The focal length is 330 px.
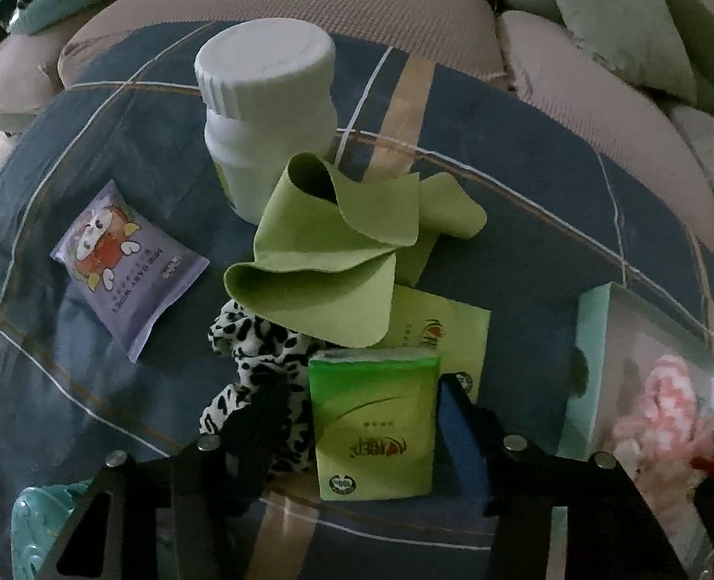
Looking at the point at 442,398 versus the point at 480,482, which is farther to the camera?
the point at 442,398

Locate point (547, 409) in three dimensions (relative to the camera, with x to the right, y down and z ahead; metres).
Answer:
(0.108, 0.067, 0.153)

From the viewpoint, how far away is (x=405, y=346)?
0.134 metres

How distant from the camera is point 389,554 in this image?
0.392 ft

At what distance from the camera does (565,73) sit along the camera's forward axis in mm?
332

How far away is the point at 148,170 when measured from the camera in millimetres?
158

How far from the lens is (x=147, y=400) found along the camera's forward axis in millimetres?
125

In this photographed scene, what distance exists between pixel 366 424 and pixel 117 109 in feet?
0.873

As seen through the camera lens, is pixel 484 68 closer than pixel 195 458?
No

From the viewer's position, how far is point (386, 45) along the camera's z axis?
247 millimetres

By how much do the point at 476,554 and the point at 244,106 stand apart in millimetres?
228

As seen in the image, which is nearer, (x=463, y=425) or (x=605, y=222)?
(x=463, y=425)

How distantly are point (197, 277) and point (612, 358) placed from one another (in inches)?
10.11

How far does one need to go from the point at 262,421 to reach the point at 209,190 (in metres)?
0.133

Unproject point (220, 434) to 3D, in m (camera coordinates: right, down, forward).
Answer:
(-0.039, 0.041, 0.080)

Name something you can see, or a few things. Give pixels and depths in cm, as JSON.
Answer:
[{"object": "blue checked cloth", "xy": [545, 188], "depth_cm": 20.4}, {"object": "green tissue pack", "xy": [376, 421], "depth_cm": 10.7}, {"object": "purple wipes packet", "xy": [127, 262], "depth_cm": 13.4}, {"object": "green rag", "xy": [339, 251], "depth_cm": 12.5}, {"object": "white bottle", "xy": [270, 108], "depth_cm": 9.1}, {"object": "spotted black-and-white cloth", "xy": [254, 357], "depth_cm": 11.5}]

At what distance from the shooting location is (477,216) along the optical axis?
15.9cm

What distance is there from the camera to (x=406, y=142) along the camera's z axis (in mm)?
193
